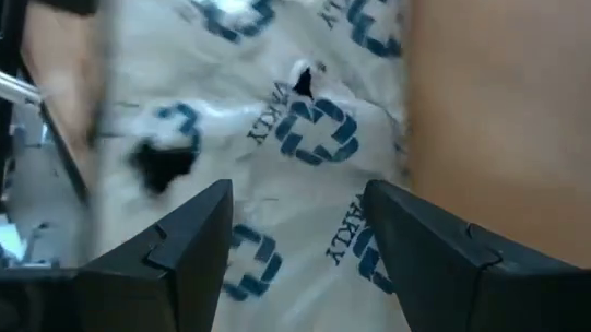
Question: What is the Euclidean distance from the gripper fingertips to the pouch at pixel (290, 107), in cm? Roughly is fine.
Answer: 5 centimeters

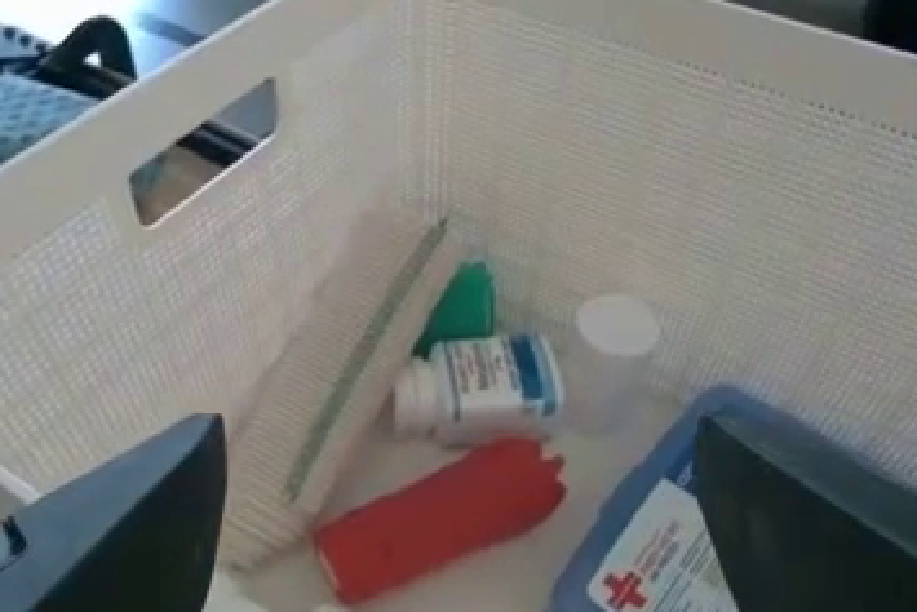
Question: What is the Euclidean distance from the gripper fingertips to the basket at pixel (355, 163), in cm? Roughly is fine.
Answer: 31 centimeters

